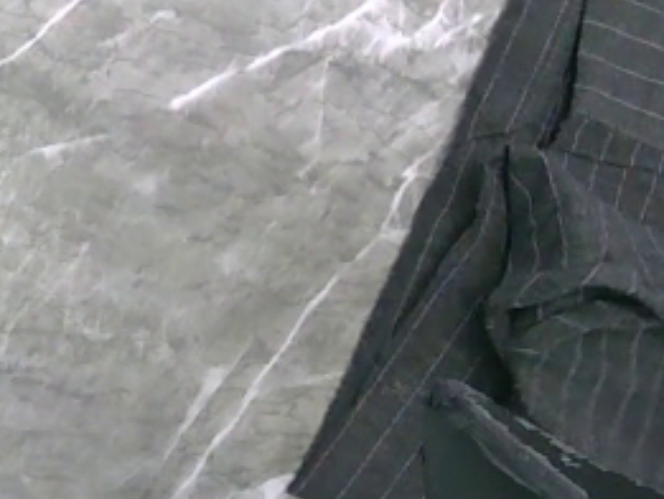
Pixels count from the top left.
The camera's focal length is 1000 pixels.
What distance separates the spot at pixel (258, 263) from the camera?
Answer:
32.5cm.
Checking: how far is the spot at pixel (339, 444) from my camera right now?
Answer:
32.2cm.
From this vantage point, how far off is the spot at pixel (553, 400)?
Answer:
33.5cm.
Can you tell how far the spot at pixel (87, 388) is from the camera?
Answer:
30.2cm.
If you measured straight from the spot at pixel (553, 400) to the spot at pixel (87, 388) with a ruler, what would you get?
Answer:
15.0cm.
